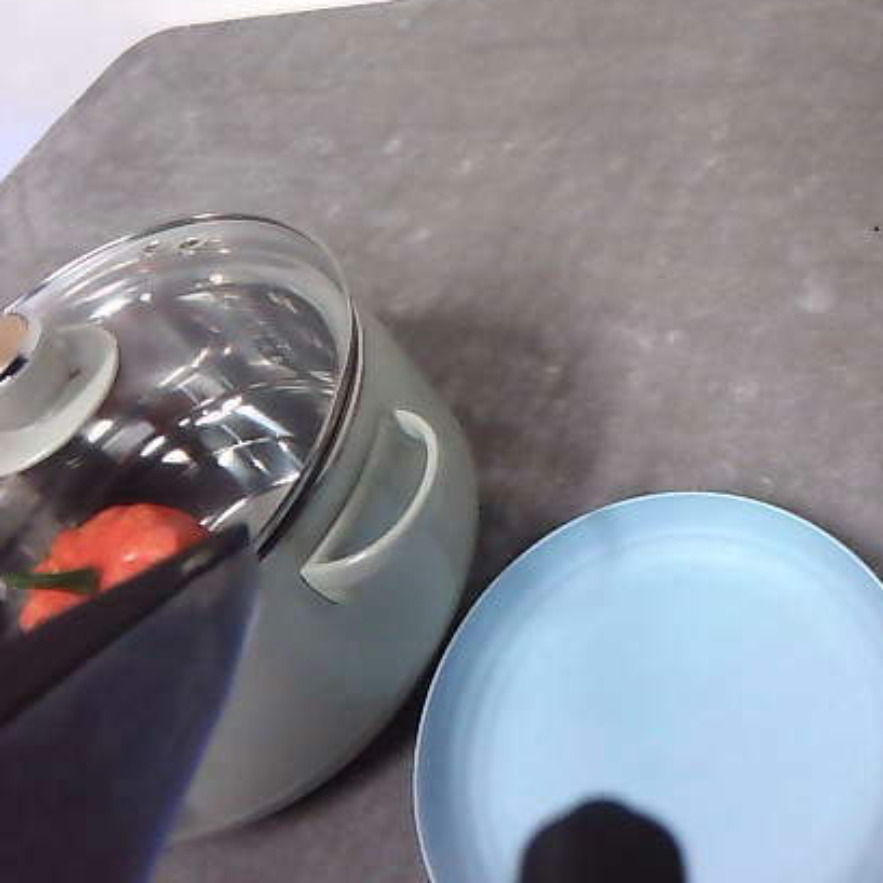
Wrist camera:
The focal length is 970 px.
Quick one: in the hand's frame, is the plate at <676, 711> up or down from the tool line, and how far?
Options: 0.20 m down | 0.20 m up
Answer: 0.20 m down
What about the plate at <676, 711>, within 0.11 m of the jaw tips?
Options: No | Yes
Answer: No
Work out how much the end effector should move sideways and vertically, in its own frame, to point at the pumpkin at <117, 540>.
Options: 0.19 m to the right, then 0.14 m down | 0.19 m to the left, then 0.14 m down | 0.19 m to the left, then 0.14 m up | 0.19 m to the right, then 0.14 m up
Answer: 0.19 m to the left, then 0.14 m down
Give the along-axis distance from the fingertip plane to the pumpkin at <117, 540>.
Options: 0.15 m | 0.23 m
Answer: 0.23 m
